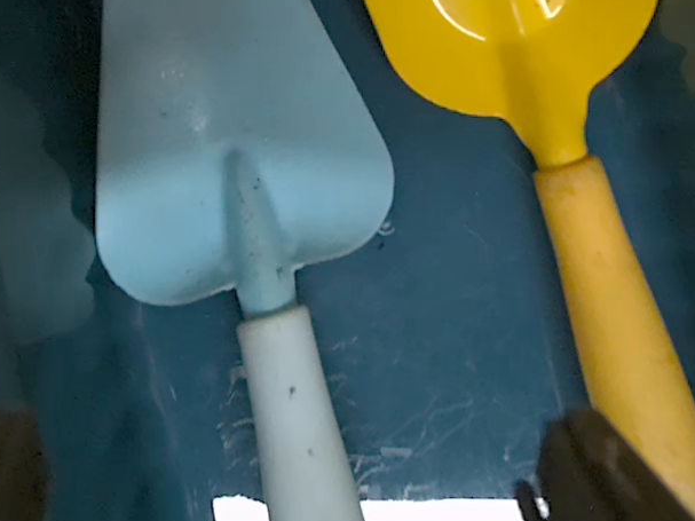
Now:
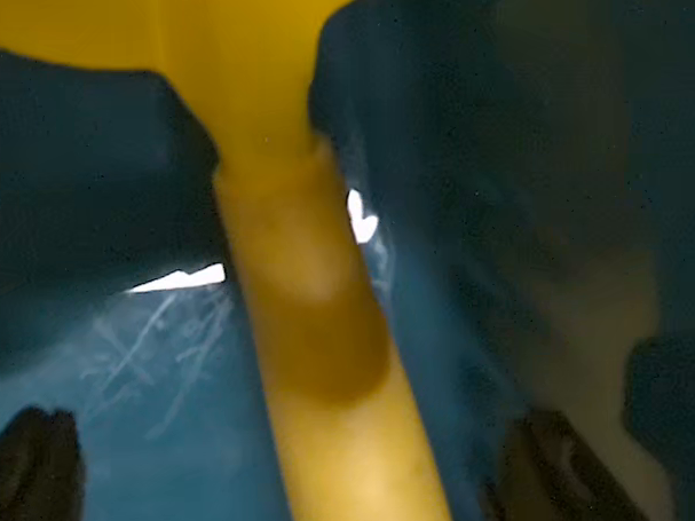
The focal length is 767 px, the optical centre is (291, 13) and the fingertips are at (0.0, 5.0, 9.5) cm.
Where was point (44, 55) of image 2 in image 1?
[454, 104]
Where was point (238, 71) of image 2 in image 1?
[545, 112]
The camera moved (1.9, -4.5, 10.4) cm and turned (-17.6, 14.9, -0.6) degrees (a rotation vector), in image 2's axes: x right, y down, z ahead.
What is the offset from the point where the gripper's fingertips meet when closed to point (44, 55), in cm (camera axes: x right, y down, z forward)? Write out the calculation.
Match in image 1: (454, 104)
Lens distortion: small
Without the rotation = (454, 104) rotated by (17.6, -14.9, 0.6) degrees = (252, -134)
Disparity in x = 252 - 44 = 208 px
Pixels from centre = 252 - 291 = -39 px
Depth = (focal length · move right - pixels from centre · move ahead) / disparity = (767 · 1.9 - (-39) · 10.4) / 208 = (1457.3 - (-405.6)) / 208 = 1862.9 / 208 = 9.0 cm
Right of the camera = (x - centre x) · depth / focal length = (44 - 291) · 9.0 / 767 = -2.9 cm
Down from the camera = (y - centre y) · depth / focal length = (55 - 13) · 9.0 / 767 = 0.5 cm
From the fingertips = (right, down, depth) - fingertips = (-2.9, 0.5, 9.0) - (0.0, 5.0, 9.5) = (-2.9, -4.5, -0.5) cm
Between the fingers? no
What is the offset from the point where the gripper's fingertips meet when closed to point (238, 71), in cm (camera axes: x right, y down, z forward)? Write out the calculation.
Match in image 1: (545, 112)
Lens distortion: small
Without the rotation = (545, 112) rotated by (17.6, -14.9, 0.6) degrees = (337, -124)
Disparity in y = -124 - 71 = -195 px
Pixels from centre = -124 - 13 = -137 px
Depth = (focal length · move down - pixels from centre · move ahead) / disparity = (767 · (-4.5) - (-137) · 10.4) / (-195) = (-3451.5 - (-1424.8)) / (-195) = -2026.7 / (-195) = 10.4 cm
Right of the camera = (x - centre x) · depth / focal length = (238 - 291) · 10.4 / 767 = -0.7 cm
Down from the camera = (y - centre y) · depth / focal length = (71 - 13) · 10.4 / 767 = 0.8 cm
From the fingertips = (right, down, depth) - fingertips = (-0.7, 0.8, 10.4) - (0.0, 5.0, 9.5) = (-0.7, -4.2, 0.9) cm
Between the fingers? no
